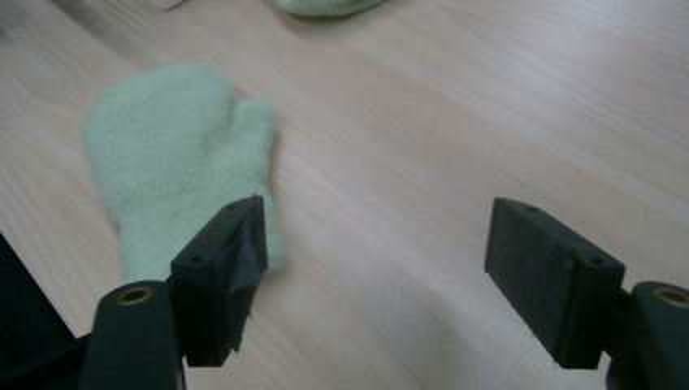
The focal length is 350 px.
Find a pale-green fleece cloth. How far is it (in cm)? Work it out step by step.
Pixel: (177, 142)
Endpoints: (96, 179), (266, 164)
Span in the image = √((266 - 96)² + (179 - 164)²) = 171 px
Physical span ≈ 8.2 cm
Distance = focal length · physical span / span in the image = 350 · 8.2 / 171 = 16.8 cm
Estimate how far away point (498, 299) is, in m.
0.134
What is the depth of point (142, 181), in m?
0.168
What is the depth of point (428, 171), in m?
0.165
